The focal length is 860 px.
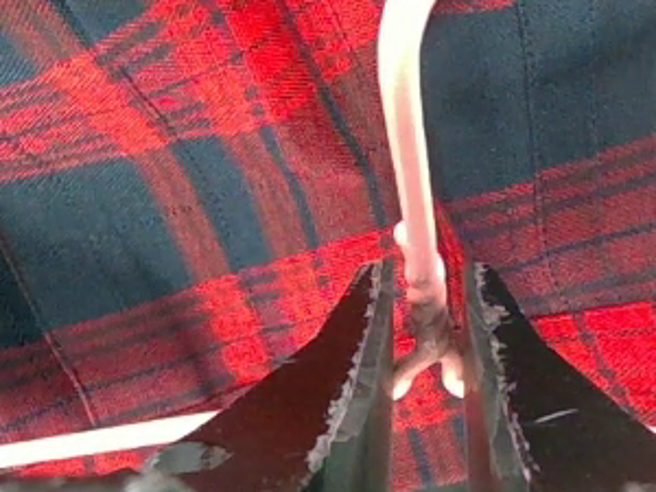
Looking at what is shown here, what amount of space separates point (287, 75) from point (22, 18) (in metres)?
0.051

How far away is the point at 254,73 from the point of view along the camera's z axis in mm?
183

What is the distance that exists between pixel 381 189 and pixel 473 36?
0.145 feet

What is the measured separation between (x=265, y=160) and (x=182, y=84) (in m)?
0.024

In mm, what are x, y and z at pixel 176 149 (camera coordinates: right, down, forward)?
(-33, -22, 195)

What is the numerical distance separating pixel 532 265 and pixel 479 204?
1.7cm

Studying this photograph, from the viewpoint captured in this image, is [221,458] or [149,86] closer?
[221,458]

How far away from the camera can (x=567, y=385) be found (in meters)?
0.092

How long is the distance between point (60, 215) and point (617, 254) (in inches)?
4.85

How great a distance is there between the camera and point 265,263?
0.679ft

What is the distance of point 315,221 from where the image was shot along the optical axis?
0.200 meters

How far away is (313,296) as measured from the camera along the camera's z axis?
0.207m

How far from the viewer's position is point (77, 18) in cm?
17.2

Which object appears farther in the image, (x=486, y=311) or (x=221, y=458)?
(x=486, y=311)

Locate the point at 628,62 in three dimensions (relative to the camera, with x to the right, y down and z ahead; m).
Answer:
(0.055, -0.035, 0.156)

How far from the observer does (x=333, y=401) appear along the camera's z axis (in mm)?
91

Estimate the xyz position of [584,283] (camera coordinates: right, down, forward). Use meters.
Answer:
(0.050, 0.007, 0.166)

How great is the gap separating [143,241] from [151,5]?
0.187ft

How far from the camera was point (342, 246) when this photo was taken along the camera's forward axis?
0.659 ft

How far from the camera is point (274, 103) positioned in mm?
186

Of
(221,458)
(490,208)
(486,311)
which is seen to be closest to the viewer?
(221,458)

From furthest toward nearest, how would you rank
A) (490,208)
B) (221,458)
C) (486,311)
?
1. (490,208)
2. (486,311)
3. (221,458)

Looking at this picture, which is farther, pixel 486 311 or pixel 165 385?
pixel 165 385
